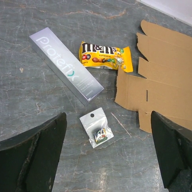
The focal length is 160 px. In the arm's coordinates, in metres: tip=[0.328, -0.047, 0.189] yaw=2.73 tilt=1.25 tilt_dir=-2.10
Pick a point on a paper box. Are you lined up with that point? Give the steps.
Paper box: at (172, 88)
Where the gripper would land, going straight down: (79, 137)
Error right in the picture ≈ 0.240 m
Error up in the picture ≈ 0.135 m
Picture right, in the arm's axes = (cos(yaw), sin(yaw)) = (cos(2.73), sin(2.73)) = (-0.916, 0.400)
Picture up, in the arm's axes = (-sin(yaw), cos(yaw)) = (-0.400, -0.916)
Move = error right × picture right + error up × picture up = 0.240 × (-0.916, 0.400) + 0.135 × (-0.400, -0.916) = (-0.274, -0.028) m
Goal = tip + move = (0.328, -0.047) + (-0.274, -0.028) = (0.054, -0.075) m
Distance to move = √((-0.274)² + (-0.028)²) = 0.275 m
Lined up (within 0.02 m)? 0.275 ≥ 0.02, so no
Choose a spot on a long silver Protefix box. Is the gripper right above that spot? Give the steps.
Long silver Protefix box: at (65, 66)
Where the gripper would land, going straight down: (79, 137)
Error right in the picture ≈ -0.041 m
Error up in the picture ≈ 0.126 m
Picture right, in the arm's axes = (cos(yaw), sin(yaw)) = (cos(2.73), sin(2.73)) = (-0.916, 0.400)
Picture up, in the arm's axes = (-sin(yaw), cos(yaw)) = (-0.400, -0.916)
Move = error right × picture right + error up × picture up = -0.041 × (-0.916, 0.400) + 0.126 × (-0.400, -0.916) = (-0.013, -0.132) m
Goal = tip + move = (0.328, -0.047) + (-0.013, -0.132) = (0.315, -0.179) m
Distance to move = √((-0.013)² + (-0.132)²) = 0.133 m
Lined up (within 0.02 m)? 0.133 ≥ 0.02, so no
